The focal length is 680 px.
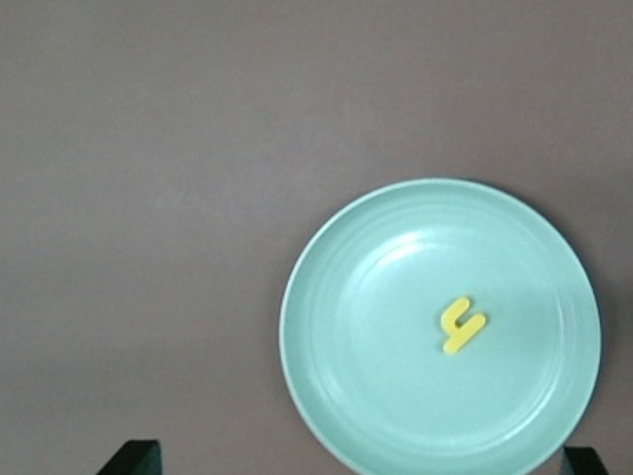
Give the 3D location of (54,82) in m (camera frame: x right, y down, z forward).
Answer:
(-0.179, -0.107, 0.491)

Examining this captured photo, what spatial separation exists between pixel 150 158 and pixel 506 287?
25.4 centimetres

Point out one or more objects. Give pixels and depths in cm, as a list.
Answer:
- green plate (440, 336): 43.1 cm

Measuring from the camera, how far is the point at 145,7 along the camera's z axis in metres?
0.47

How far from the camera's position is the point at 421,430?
438 mm

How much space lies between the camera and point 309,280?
1.439 feet

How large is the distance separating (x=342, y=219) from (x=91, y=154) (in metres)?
0.19

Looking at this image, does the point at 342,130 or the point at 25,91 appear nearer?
the point at 342,130

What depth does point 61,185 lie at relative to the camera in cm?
49.6

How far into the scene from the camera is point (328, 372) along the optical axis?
17.60 inches

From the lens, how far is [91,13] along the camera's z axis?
1.576 feet

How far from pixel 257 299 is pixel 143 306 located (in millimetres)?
82

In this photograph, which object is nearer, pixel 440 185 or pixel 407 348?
pixel 440 185

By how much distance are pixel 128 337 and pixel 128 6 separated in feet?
0.75

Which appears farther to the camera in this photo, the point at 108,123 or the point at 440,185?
the point at 108,123

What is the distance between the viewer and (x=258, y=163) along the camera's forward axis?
0.46m

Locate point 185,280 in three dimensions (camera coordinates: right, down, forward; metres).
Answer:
(-0.088, 0.029, 0.479)

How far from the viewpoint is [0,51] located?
499mm
